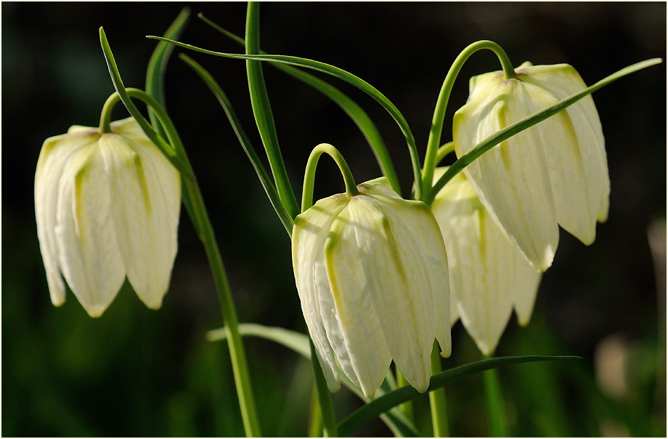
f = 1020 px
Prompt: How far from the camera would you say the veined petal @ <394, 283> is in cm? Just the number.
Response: 23.6

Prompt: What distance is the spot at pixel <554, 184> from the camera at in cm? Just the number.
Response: 26.9

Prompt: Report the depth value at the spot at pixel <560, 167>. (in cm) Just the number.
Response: 26.7

